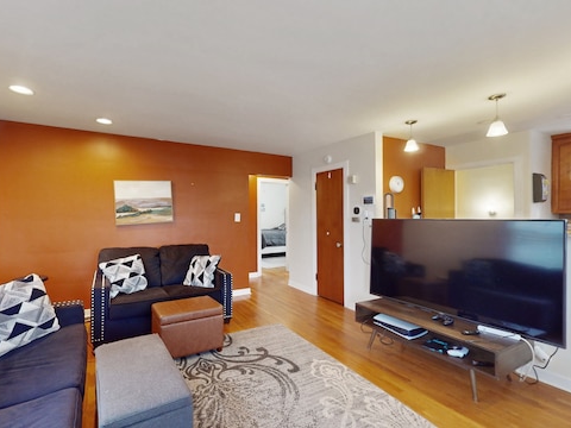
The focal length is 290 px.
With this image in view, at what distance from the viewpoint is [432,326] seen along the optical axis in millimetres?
2479

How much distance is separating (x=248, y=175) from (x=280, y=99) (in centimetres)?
220

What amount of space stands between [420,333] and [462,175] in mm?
4237

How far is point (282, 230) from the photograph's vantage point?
28.0ft

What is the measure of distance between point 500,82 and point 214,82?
2.26 metres

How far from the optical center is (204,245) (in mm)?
3835

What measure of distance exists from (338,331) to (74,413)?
2.65 metres

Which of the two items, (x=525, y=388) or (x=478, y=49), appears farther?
(x=525, y=388)

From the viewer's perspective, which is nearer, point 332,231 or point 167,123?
point 167,123

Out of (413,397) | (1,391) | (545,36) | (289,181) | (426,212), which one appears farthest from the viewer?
(289,181)

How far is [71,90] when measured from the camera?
2.26 metres

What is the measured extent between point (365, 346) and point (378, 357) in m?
0.21

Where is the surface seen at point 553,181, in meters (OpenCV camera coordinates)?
(3.66, -0.45, 4.48)

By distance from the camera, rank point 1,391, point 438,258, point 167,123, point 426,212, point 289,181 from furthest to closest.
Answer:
point 289,181 > point 426,212 > point 167,123 > point 438,258 > point 1,391

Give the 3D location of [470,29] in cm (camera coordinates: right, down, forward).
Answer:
(101, -102, 174)

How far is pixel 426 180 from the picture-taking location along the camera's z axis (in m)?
4.27

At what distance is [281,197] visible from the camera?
29.2 feet

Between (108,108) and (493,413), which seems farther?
(108,108)

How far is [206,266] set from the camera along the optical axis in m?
3.43

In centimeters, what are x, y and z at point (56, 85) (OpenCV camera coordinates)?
(-181, -102, 214)

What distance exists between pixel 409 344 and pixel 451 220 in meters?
1.07

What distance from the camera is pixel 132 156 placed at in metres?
3.68

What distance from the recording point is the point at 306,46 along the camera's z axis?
1822 mm
